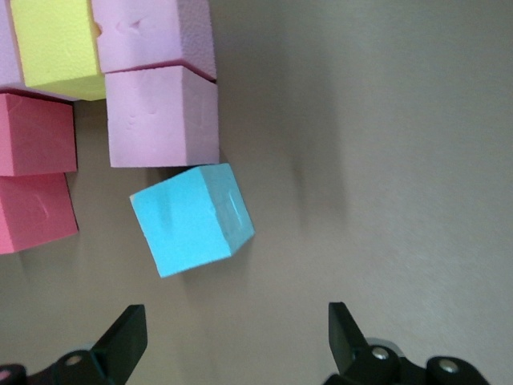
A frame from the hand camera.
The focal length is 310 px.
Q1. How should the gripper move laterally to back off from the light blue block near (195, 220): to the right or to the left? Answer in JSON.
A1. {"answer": "right"}

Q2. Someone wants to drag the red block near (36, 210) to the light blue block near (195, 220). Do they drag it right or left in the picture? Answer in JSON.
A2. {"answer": "right"}

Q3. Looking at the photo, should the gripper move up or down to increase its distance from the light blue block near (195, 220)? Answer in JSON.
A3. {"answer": "down"}

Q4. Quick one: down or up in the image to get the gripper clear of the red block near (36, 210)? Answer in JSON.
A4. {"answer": "down"}

